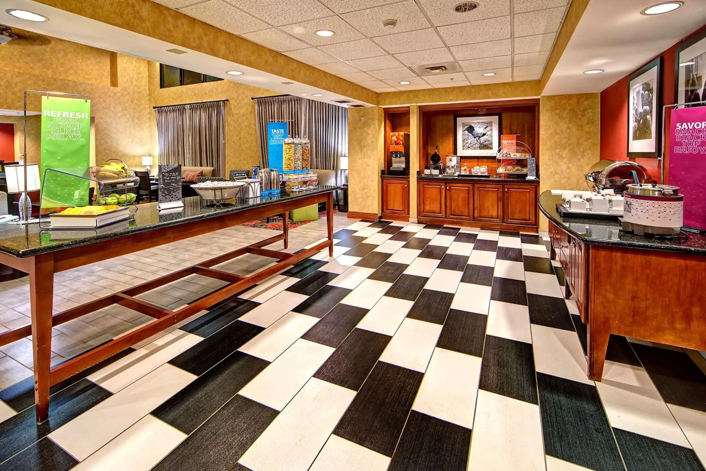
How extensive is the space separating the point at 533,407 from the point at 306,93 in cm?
497

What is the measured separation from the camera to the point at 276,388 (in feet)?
7.11

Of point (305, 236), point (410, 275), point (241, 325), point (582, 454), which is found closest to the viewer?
point (582, 454)

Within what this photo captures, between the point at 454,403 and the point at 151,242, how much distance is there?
2134 millimetres

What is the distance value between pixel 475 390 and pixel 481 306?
1.31 meters

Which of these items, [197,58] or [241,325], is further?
[197,58]

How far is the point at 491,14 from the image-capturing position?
319cm

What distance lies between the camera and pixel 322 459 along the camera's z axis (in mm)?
1649

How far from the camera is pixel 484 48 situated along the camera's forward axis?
4180 mm

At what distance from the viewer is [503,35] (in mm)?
3732

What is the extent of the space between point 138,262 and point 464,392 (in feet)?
14.6

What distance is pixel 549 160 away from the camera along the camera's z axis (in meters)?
6.04

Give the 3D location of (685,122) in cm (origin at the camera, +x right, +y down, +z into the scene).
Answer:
(198, -67, 221)

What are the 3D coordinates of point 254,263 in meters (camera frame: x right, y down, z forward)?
(-1.24, 0.35, 4.62)

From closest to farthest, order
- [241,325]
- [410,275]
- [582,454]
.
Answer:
[582,454]
[241,325]
[410,275]

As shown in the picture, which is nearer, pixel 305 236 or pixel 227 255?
pixel 227 255

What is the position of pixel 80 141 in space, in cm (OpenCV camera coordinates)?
(-189, -65, 257)

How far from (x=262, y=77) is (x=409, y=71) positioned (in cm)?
212

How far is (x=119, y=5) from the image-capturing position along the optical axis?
2.69m

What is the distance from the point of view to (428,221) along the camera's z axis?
24.0 feet

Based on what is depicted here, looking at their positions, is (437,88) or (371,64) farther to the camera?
(437,88)

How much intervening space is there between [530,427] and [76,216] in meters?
2.79

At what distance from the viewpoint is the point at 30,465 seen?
162 cm
